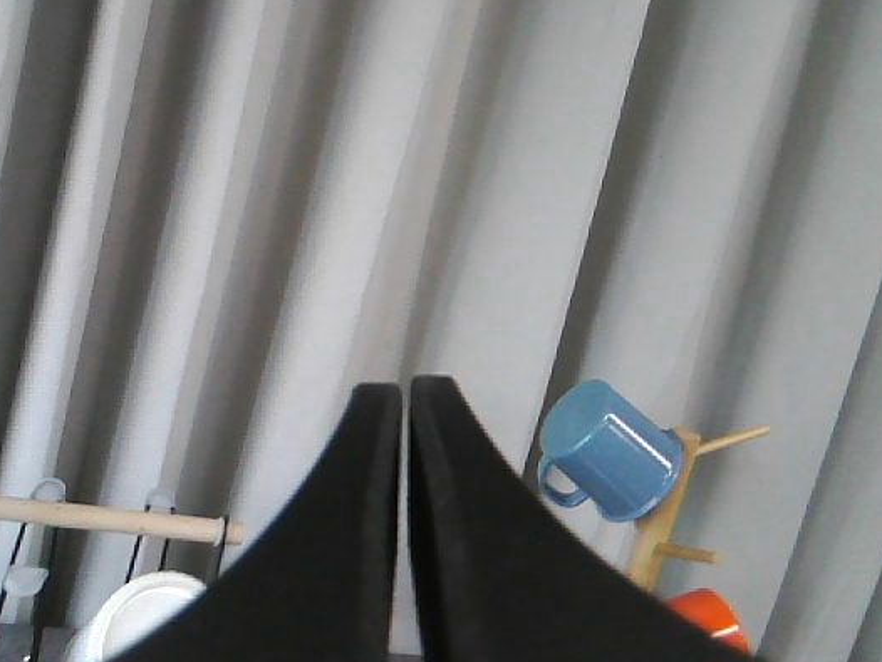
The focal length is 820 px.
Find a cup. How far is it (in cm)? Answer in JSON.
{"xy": [619, 460], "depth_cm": 54.8}
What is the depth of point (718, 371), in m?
0.757
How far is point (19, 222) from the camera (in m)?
0.585
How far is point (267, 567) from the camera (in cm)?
7.0
